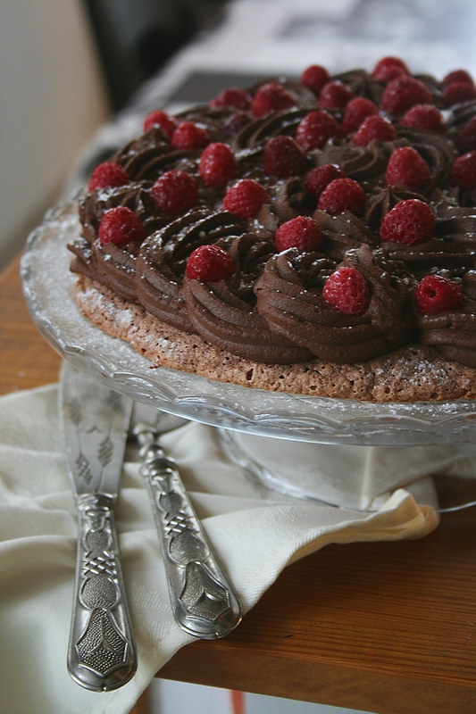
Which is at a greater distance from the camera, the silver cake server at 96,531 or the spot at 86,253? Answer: the spot at 86,253
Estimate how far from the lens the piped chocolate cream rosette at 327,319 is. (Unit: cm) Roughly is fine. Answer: 47 centimetres
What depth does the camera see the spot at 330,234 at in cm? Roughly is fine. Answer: 52 centimetres
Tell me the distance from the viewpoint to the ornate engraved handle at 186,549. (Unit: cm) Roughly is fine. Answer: 45 centimetres
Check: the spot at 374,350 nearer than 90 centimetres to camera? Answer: yes
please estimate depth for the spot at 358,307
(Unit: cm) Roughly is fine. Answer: 47 centimetres
